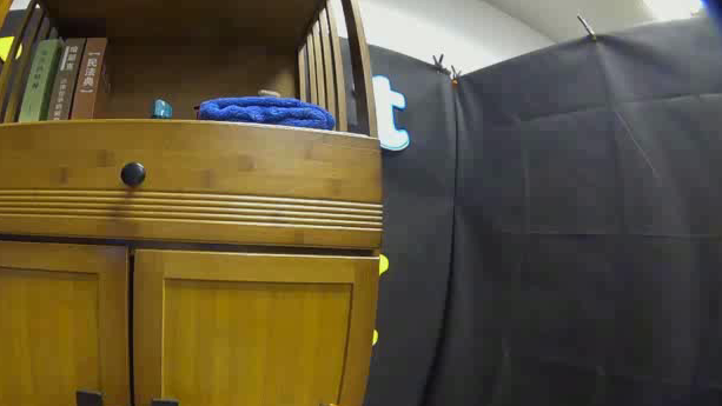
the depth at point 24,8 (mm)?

657 mm

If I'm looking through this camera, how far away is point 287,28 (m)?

0.779 m

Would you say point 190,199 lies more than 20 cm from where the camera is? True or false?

true

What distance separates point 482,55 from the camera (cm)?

168.1 cm

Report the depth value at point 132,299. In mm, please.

318 mm

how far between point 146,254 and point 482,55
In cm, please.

182.0 cm

